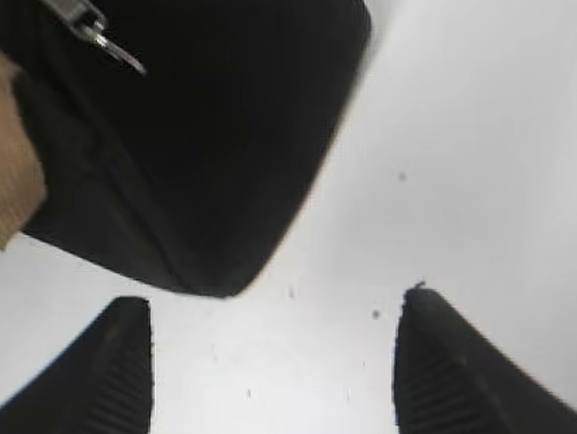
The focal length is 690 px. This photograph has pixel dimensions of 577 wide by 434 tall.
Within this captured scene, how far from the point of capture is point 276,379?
0.345 m

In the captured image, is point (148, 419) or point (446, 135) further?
point (446, 135)

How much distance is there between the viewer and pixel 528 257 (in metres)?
0.330

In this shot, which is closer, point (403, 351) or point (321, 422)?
point (403, 351)

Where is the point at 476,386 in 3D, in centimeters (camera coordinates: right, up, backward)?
(2.4, -2.1, -8.8)

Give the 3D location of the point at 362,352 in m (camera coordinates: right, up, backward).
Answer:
(0.036, -0.066, -0.340)

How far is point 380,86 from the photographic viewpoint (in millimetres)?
343

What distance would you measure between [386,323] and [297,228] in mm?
63

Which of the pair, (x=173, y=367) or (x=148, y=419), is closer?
(x=148, y=419)

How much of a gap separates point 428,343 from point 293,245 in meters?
0.247

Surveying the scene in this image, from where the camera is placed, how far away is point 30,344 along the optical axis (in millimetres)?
364

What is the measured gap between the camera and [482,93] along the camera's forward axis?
1.102 ft

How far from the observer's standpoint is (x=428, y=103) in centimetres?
33.9

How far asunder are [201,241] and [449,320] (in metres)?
0.182

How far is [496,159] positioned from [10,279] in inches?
10.11

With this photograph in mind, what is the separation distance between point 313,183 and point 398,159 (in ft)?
0.144

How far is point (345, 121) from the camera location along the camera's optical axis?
13.57 inches

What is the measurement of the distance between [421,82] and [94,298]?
0.200 m

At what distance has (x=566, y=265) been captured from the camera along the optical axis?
0.328 meters

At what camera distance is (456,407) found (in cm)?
9.0

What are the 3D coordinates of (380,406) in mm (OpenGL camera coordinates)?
(45, -92, -338)
